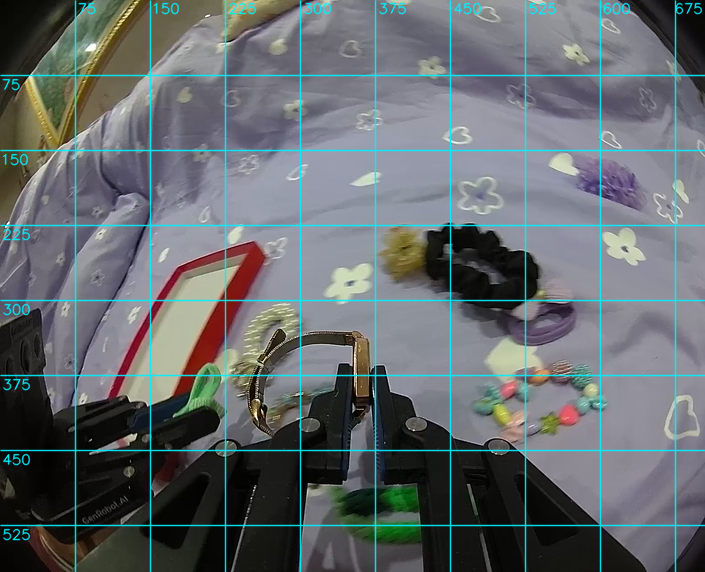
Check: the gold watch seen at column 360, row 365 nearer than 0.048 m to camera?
Nope.
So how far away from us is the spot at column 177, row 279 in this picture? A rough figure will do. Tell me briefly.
0.39 m, roughly.
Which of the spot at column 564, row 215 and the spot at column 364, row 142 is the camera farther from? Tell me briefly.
The spot at column 364, row 142.
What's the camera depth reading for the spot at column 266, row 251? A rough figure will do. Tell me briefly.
I'd estimate 0.33 m.
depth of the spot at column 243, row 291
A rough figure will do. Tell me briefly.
Looks like 0.28 m.
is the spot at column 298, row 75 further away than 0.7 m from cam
Nope.
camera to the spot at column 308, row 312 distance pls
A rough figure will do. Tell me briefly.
It's about 0.23 m away.
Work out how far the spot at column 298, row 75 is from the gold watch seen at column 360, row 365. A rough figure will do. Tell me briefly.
Around 0.50 m.
